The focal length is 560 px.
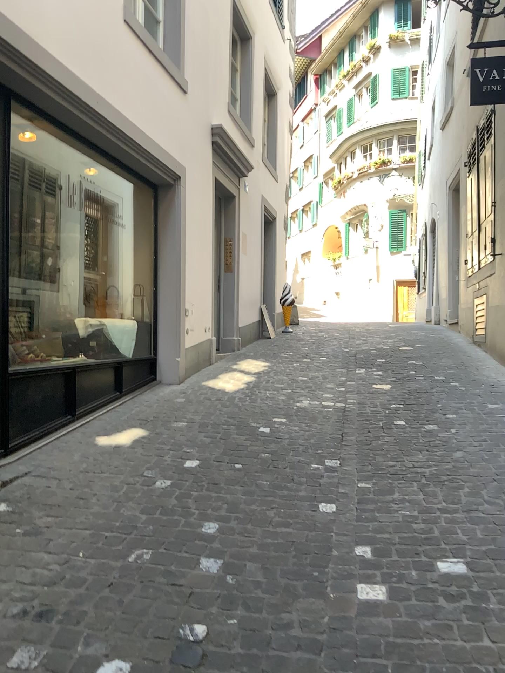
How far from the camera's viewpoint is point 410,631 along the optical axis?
1.96 metres

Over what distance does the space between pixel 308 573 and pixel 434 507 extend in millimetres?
878

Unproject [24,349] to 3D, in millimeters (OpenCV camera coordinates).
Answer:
(-1683, 111, 4113)

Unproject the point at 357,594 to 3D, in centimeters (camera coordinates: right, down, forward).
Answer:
(40, 101, 217)

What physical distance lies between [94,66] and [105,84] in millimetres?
181

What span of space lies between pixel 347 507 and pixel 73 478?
1.56m

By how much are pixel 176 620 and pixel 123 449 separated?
6.11 feet

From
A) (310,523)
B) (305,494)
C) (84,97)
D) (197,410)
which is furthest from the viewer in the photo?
(197,410)

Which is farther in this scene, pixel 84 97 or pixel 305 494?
pixel 84 97

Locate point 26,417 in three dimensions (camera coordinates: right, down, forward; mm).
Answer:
(-1560, 573, 3857)

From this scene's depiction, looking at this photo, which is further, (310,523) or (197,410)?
(197,410)

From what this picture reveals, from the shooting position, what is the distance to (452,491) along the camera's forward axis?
3.03 m

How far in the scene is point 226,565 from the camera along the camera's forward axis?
2.38 meters

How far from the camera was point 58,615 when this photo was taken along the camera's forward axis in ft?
6.66

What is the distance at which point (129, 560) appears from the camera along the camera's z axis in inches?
94.3

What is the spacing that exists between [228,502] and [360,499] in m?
0.70

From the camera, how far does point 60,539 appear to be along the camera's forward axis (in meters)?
2.56

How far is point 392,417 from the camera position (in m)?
4.48

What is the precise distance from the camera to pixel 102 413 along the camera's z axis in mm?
4641

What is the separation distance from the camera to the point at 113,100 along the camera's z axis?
14.4 feet

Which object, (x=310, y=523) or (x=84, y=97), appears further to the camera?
(x=84, y=97)

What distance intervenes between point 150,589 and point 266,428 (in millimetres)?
2150

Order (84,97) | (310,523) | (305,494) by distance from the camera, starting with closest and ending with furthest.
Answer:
(310,523), (305,494), (84,97)
